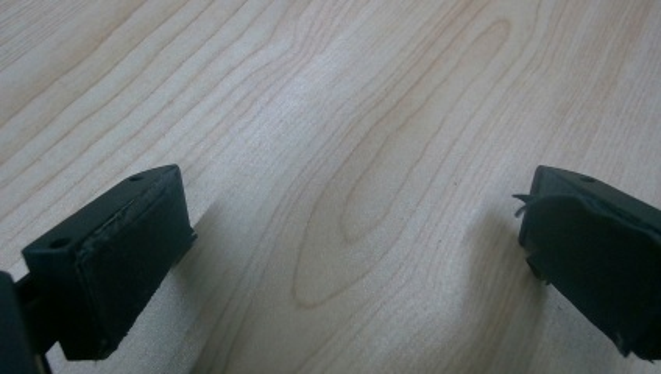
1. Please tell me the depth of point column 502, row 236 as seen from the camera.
0.095 meters.
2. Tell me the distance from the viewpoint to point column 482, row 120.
0.110 meters.
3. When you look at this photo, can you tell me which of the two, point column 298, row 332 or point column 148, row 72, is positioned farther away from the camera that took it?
Point column 148, row 72.
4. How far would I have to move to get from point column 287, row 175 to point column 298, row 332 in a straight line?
0.044 meters.
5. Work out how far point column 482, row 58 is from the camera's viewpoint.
0.120 meters.
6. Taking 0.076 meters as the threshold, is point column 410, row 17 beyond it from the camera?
Yes.
